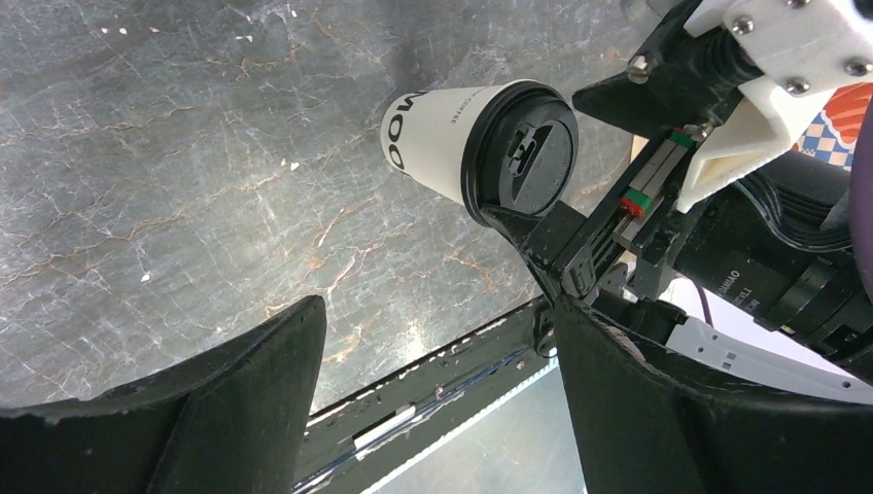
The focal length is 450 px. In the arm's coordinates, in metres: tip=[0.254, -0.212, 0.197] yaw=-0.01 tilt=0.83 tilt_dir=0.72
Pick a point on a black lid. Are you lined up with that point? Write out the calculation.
Black lid: at (519, 153)
Going straight down, the gripper lands at: (253, 196)
Gap right in the image ≈ 0.111 m
Gap up in the image ≈ 0.030 m
Image right, in the arm's axes = (cos(yaw), sin(yaw)) = (cos(-0.01), sin(-0.01)) = (1.000, -0.010)
Image up, in the arm's axes = (-sin(yaw), cos(yaw)) = (0.010, 1.000)
Move = gap right · image right + gap up · image up = 0.111 · (1.000, -0.010) + 0.030 · (0.010, 1.000) = (0.111, 0.029) m
New position = tip + move = (0.254, -0.212) + (0.111, 0.029) = (0.365, -0.183) m
Distance to move = √(0.111² + 0.029²) = 0.115 m
Lined up (within 0.02 m)? 0.115 ≥ 0.02, so no
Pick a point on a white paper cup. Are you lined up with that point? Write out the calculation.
White paper cup: at (450, 128)
Going straight down, the gripper lands at: (253, 196)
Gap right in the image ≈ 0.090 m
Gap up in the image ≈ 0.043 m
Image right, in the arm's axes = (cos(yaw), sin(yaw)) = (cos(-0.01), sin(-0.01)) = (1.000, -0.010)
Image up, in the arm's axes = (-sin(yaw), cos(yaw)) = (0.010, 1.000)
Move = gap right · image right + gap up · image up = 0.090 · (1.000, -0.010) + 0.043 · (0.010, 1.000) = (0.090, 0.042) m
New position = tip + move = (0.254, -0.212) + (0.090, 0.042) = (0.344, -0.170) m
Distance to move = √(0.090² + 0.042²) = 0.099 m
Lined up (within 0.02 m)? 0.099 ≥ 0.02, so no
